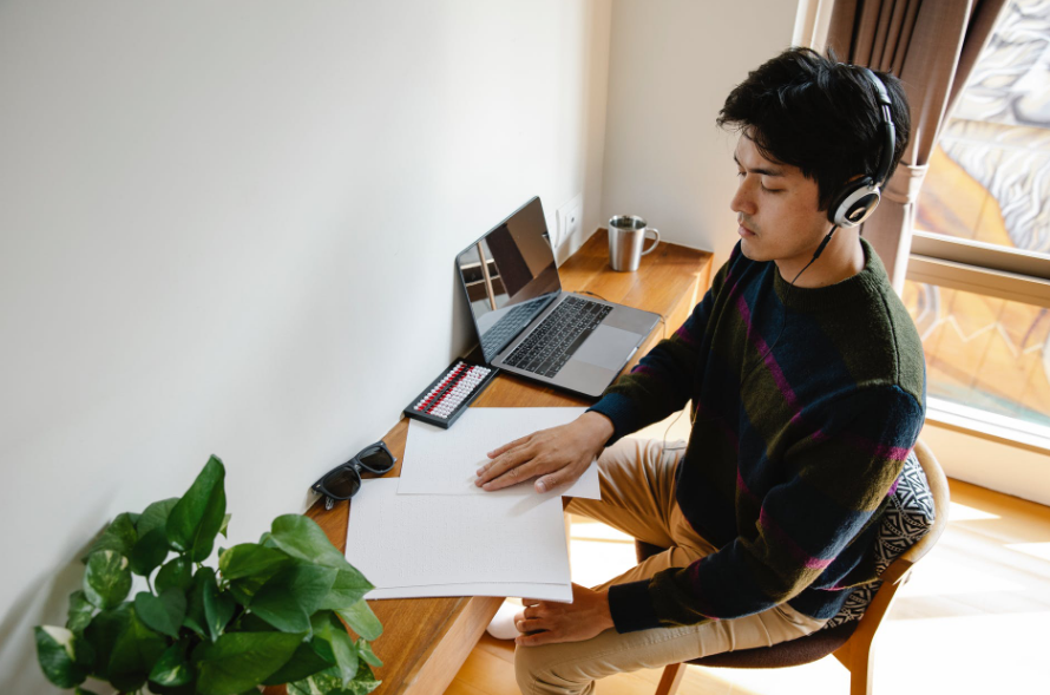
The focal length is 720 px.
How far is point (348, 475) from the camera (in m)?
1.210
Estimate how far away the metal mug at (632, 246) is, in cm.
191.3
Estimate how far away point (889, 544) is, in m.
1.072
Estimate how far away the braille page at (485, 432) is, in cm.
130.1
